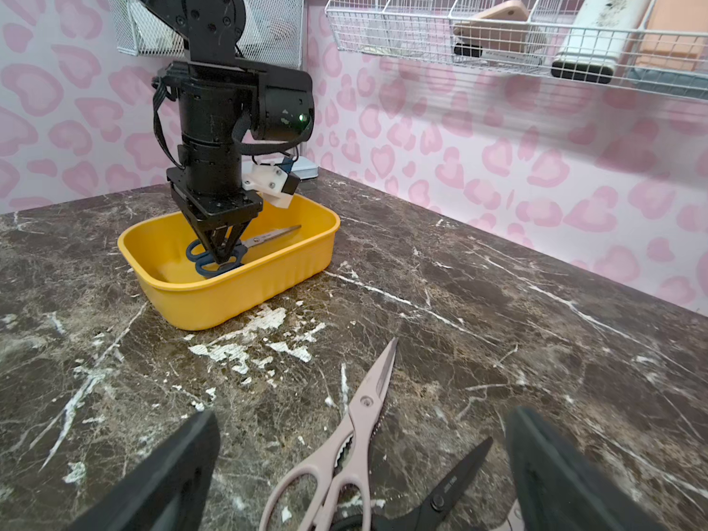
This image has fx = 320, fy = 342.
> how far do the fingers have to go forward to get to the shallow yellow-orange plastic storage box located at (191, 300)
Still 19.0 centimetres.
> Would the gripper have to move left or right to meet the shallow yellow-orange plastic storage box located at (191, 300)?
Hmm, left.
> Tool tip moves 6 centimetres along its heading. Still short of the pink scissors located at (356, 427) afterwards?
Yes.
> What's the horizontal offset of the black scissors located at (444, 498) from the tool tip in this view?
6.0 centimetres to the right to line up with the black scissors located at (444, 498).
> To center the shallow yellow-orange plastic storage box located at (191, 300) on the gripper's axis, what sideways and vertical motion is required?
The in-plane displacement from the gripper axis to the shallow yellow-orange plastic storage box located at (191, 300) amounts to 16.2 centimetres to the left and 9.3 centimetres down.
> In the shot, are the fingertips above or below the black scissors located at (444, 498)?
The fingertips appear above the black scissors located at (444, 498) in the shot.
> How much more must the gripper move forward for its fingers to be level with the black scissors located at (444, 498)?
6.4 centimetres in the pointing direction.
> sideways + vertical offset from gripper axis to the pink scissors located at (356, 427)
The in-plane displacement from the gripper axis to the pink scissors located at (356, 427) amounts to 0.2 centimetres to the left and 14.7 centimetres down.
